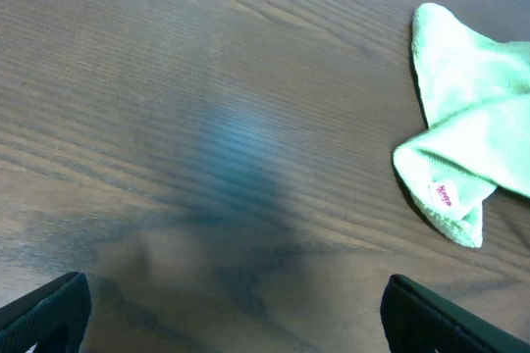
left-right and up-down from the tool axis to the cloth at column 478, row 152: 0.20 metres right / 0.02 metres down
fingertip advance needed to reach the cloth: 0.16 metres
